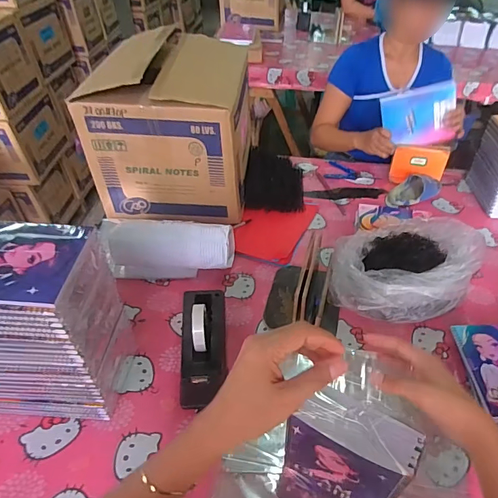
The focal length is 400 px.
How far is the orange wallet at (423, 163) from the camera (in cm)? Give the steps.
Edges: (390, 165), (446, 165)
Actual span ≈ 17.0 cm
Apparent span = 446 - 390 = 56 px
Depth = focal length * actual span / apparent span = 400 * 17.0 / 56 = 121.4 cm
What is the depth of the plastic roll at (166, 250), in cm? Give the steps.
Edges: (105, 250), (234, 250)
Actual span ≈ 28.0 cm
Apparent span = 234 - 105 = 129 px
Depth = focal length * actual span / apparent span = 400 * 28.0 / 129 = 86.8 cm
